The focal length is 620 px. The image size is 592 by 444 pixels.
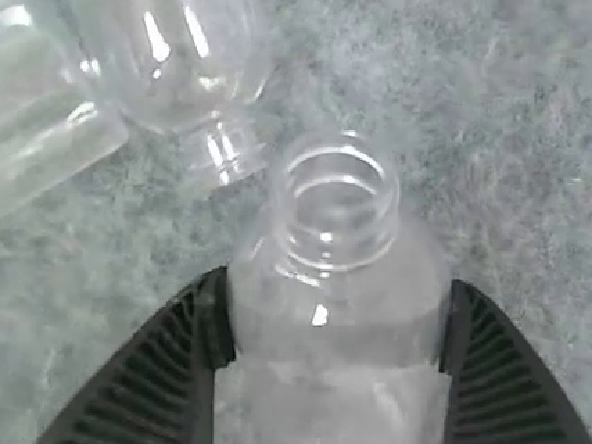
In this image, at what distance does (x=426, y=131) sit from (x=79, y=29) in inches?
4.05

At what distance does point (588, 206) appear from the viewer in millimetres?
206

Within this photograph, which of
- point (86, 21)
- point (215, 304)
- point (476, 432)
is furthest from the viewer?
point (86, 21)

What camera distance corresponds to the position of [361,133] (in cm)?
18.7

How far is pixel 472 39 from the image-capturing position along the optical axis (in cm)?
19.3

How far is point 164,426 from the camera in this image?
3.73 inches

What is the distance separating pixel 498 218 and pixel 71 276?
129mm

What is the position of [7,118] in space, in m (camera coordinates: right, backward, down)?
(-0.074, -0.168, -0.027)

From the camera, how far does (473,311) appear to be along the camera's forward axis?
12.3 cm

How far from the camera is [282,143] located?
7.18 inches

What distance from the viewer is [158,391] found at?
101 mm

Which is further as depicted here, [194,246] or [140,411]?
[194,246]

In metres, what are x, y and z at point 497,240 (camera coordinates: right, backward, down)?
(0.065, -0.200, 0.006)

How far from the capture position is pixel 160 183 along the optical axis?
0.177 metres

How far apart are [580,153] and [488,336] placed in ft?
0.384

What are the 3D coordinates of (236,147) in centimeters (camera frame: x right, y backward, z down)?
(-1.7, -18.0, -2.1)

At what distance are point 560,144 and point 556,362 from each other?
7.3 centimetres

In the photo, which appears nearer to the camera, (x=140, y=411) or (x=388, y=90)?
(x=140, y=411)

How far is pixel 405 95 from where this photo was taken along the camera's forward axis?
18.9 centimetres

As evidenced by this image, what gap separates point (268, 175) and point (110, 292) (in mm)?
54

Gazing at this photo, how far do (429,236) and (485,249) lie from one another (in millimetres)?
21

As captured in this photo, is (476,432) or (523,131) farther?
(523,131)

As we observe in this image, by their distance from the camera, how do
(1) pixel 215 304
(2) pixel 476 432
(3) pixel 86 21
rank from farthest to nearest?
(3) pixel 86 21, (1) pixel 215 304, (2) pixel 476 432
